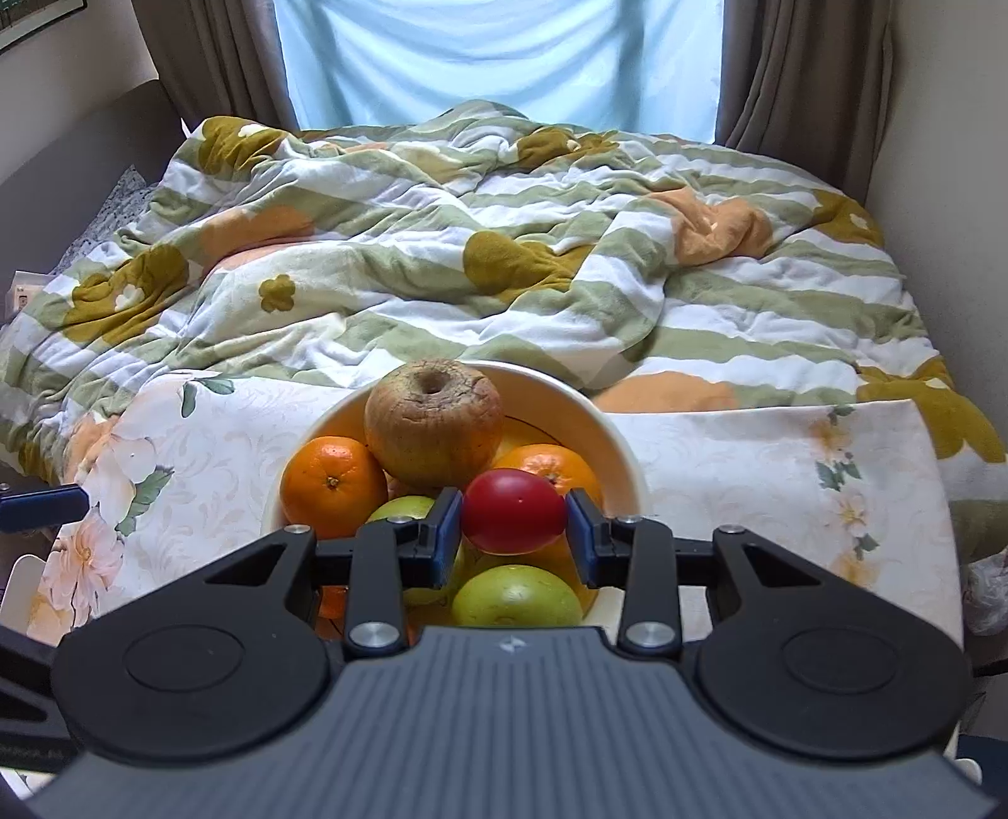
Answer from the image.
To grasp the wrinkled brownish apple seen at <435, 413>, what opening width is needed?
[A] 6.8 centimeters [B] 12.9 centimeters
A
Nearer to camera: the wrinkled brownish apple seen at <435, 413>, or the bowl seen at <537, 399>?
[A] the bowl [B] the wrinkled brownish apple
B
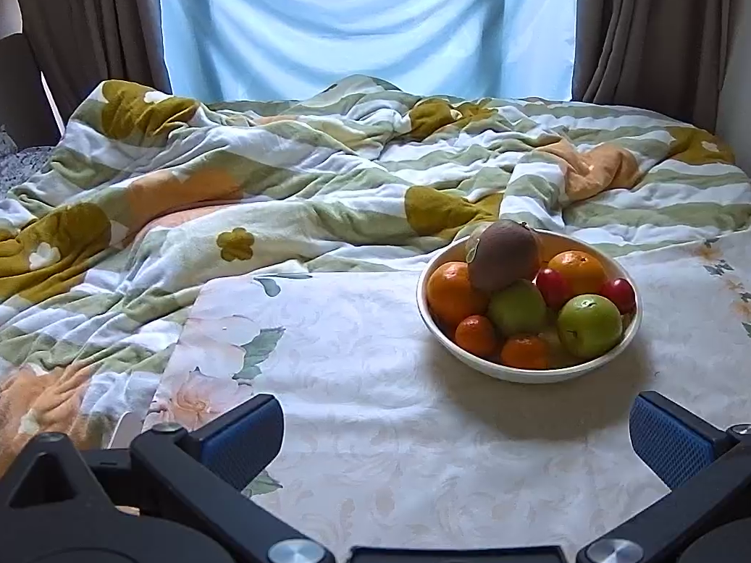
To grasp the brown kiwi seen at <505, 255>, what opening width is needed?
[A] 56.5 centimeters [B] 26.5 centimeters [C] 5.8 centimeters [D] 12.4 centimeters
C
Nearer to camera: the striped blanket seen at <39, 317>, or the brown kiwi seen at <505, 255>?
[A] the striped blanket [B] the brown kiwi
B
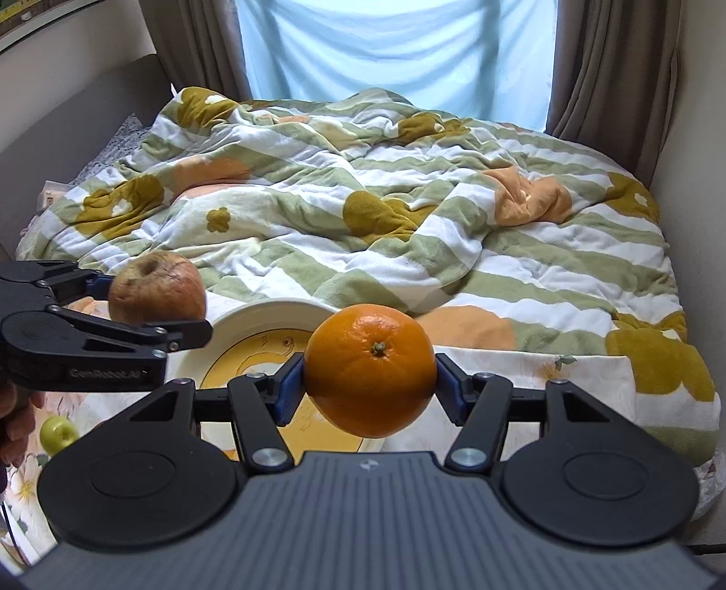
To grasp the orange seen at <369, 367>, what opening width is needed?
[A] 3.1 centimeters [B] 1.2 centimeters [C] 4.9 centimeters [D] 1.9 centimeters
C
